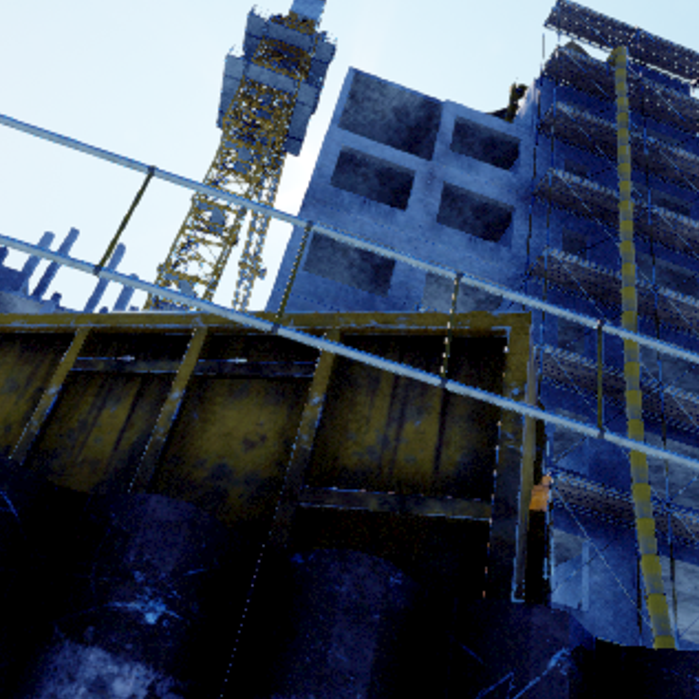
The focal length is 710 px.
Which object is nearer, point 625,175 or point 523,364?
point 523,364

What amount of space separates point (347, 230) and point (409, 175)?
15.9 feet

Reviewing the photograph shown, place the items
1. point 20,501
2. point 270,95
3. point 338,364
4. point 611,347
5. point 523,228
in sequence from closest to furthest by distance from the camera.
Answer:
1. point 20,501
2. point 338,364
3. point 611,347
4. point 523,228
5. point 270,95

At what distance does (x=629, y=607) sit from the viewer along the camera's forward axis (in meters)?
19.3

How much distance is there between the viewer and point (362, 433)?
3.40 metres

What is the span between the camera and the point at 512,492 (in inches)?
116

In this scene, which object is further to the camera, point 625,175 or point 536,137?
point 536,137

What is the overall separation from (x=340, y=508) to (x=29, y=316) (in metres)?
2.52

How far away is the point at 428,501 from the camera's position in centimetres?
305

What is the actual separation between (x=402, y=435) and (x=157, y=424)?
50.7 inches

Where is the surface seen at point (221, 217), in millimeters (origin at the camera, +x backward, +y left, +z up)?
(-38035, 6823, 7186)

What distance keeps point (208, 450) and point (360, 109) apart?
92.7 feet

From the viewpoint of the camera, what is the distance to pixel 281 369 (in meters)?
3.70

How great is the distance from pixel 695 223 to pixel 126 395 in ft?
88.0

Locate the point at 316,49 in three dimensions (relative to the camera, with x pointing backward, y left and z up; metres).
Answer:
(-44.66, 2.04, 19.19)

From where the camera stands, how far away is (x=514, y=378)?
328 centimetres

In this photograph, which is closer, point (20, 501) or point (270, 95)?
point (20, 501)

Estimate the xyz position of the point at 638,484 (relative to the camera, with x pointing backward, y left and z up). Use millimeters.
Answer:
(-18303, -7565, -3480)

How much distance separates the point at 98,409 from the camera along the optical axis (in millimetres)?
3933

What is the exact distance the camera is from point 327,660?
1.63 m

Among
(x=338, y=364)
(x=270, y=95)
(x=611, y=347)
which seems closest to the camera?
(x=338, y=364)

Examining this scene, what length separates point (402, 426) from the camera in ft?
11.0

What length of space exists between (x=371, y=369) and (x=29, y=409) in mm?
1996
